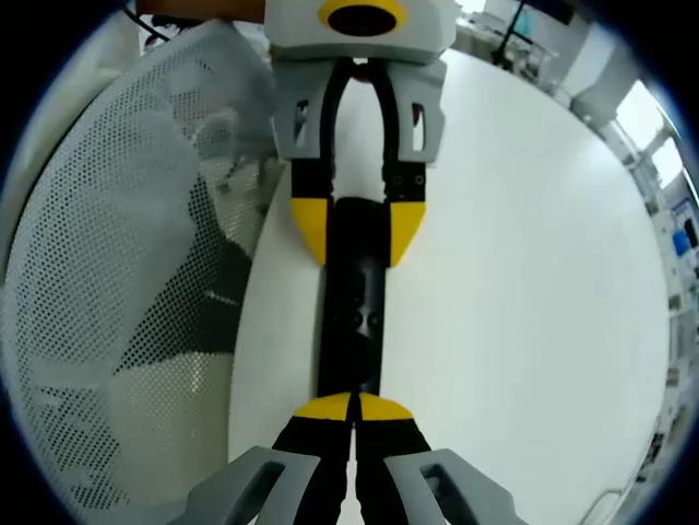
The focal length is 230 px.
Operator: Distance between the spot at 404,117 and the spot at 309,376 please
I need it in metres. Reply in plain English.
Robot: The distance of the spot at 404,117 from the spot at 309,376 is about 0.167 m.
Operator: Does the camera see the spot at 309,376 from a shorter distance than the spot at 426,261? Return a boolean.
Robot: true
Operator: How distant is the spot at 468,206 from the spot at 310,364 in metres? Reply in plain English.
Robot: The distance of the spot at 310,364 from the spot at 468,206 is about 0.185 m.
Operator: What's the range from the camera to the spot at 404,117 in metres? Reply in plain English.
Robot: The camera sees the spot at 404,117 at a depth of 0.098 m.
